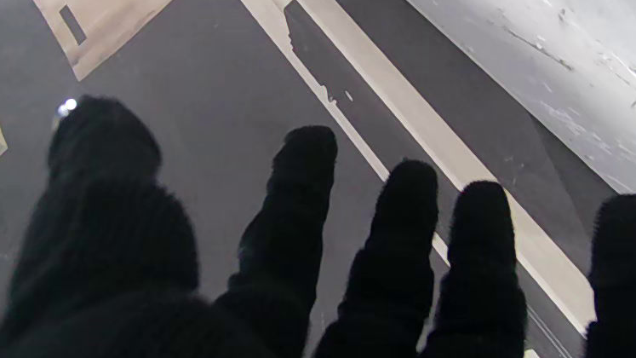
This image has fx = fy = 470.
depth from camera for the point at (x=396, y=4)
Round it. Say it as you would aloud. twenty-one inches
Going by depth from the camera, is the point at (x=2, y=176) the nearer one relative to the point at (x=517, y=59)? no
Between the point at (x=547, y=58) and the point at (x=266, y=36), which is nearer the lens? the point at (x=547, y=58)
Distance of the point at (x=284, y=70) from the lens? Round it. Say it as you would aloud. twenty-three inches
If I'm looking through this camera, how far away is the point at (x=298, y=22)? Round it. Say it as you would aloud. twenty-three inches
